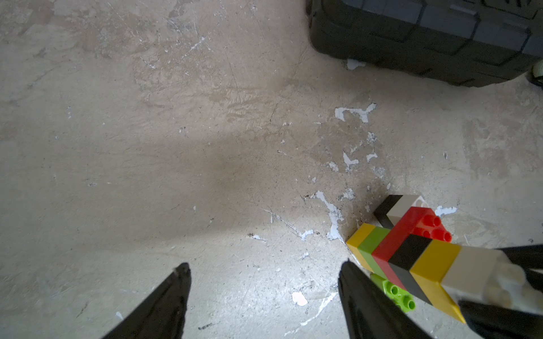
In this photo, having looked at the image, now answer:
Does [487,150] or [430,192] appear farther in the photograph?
[487,150]

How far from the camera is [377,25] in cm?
18.9

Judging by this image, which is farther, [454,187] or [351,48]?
[454,187]

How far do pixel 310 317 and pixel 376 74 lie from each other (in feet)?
0.938

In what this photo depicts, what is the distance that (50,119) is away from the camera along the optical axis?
0.179m

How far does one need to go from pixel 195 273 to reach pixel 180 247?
2.7 cm

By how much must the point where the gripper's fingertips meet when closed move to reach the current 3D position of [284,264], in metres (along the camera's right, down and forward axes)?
(0.016, 0.045, 0.101)

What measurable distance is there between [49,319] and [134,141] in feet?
0.503

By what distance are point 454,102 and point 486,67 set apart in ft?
0.171

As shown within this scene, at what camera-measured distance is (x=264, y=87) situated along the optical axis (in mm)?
222

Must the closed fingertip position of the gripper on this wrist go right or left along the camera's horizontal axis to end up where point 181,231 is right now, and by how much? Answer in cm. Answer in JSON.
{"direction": "left", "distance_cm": 8.6}

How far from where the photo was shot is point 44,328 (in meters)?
0.156

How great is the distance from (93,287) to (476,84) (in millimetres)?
492

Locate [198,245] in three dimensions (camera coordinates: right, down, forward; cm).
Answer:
(-6.9, 7.3, 18.5)

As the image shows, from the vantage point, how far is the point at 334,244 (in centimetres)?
20.9

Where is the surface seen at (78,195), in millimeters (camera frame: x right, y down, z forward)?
(-175, 25, 174)

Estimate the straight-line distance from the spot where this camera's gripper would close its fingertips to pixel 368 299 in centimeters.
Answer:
4.4

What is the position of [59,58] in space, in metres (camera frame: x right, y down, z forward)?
(-0.209, -0.101, 0.189)

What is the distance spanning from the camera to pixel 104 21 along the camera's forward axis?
7.96 inches

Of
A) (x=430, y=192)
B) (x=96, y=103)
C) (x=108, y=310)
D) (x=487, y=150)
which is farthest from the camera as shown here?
(x=487, y=150)

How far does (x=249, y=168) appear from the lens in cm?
20.5

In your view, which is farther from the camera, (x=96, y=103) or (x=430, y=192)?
(x=430, y=192)

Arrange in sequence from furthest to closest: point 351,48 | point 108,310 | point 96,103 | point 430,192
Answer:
point 430,192, point 351,48, point 96,103, point 108,310

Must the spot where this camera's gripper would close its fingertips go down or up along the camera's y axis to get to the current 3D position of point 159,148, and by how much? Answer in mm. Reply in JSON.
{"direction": "up", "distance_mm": 67}

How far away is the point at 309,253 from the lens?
203 millimetres

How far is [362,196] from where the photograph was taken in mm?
223

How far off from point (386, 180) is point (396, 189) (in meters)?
0.015
